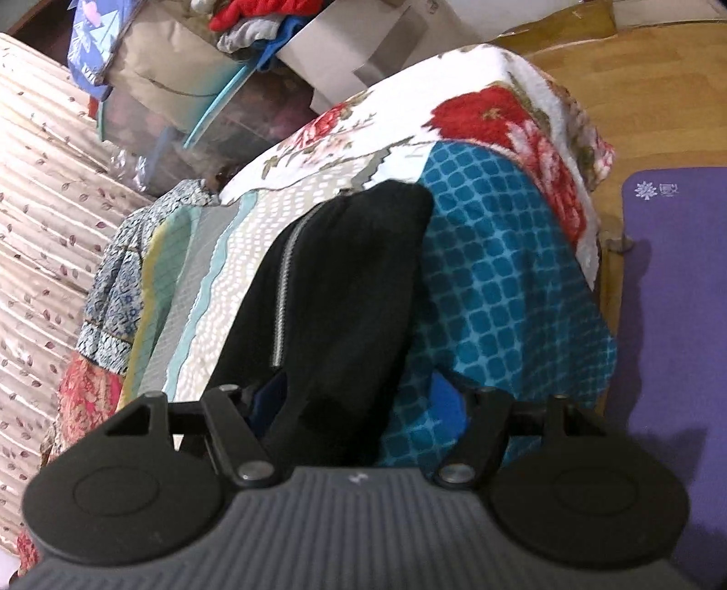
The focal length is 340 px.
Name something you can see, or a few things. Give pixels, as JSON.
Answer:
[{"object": "purple mat", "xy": [675, 318]}, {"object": "floral blanket", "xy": [483, 113]}, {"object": "pants", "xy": [346, 291]}]

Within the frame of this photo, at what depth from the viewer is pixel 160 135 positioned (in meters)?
0.839

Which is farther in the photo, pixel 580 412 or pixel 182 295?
pixel 182 295

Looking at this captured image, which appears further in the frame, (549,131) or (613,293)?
(613,293)

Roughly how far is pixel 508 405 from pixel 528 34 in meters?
1.538

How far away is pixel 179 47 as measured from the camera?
43.2cm

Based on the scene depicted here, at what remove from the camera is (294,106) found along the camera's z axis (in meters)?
0.589

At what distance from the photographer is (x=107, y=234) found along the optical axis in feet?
3.678

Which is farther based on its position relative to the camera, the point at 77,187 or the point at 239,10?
the point at 77,187

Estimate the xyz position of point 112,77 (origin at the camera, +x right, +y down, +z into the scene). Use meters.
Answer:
(-0.565, -0.493, 0.490)

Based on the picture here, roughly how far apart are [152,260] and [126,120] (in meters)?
0.626

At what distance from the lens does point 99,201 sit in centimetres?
107.9

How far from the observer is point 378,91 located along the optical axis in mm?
364

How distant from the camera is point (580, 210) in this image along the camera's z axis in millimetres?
230

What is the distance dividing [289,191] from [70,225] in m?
1.292

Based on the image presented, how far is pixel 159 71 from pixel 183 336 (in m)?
0.537

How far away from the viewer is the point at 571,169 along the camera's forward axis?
0.776 ft

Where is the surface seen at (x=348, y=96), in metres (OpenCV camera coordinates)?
(-0.023, -0.324, 0.488)
